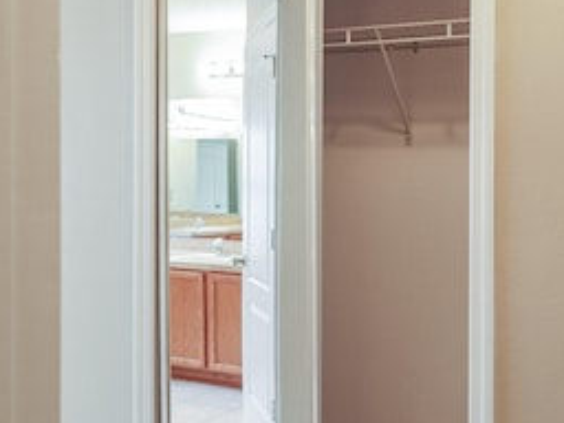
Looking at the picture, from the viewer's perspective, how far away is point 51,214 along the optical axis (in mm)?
575

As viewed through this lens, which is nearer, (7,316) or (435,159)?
(7,316)

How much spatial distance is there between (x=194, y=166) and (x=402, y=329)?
93cm

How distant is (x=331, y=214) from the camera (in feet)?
7.60

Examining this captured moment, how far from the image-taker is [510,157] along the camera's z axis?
1.38m

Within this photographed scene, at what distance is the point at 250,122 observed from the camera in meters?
2.14

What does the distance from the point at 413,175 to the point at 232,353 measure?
2.74ft

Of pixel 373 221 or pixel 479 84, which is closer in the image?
pixel 479 84

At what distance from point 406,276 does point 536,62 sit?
0.98m

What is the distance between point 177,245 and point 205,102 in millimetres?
812

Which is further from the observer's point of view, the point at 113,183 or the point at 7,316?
the point at 113,183

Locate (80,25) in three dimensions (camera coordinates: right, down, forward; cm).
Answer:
(-54, -51, 209)

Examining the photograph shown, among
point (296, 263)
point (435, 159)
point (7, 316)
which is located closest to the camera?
point (7, 316)

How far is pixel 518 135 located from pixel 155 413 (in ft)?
4.01

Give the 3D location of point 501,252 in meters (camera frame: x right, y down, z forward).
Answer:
(0.48, 0.09, 1.38)

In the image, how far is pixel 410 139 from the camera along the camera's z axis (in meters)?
2.18

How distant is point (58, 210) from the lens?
1.95 ft

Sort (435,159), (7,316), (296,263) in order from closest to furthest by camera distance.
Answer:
1. (7,316)
2. (296,263)
3. (435,159)

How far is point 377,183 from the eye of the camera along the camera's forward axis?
2.23 meters

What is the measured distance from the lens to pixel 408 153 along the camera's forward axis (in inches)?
85.7

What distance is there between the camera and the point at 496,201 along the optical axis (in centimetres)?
138

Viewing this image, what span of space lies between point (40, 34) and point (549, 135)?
3.49 ft

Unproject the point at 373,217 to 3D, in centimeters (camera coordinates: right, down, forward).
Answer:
(32, 2, 224)
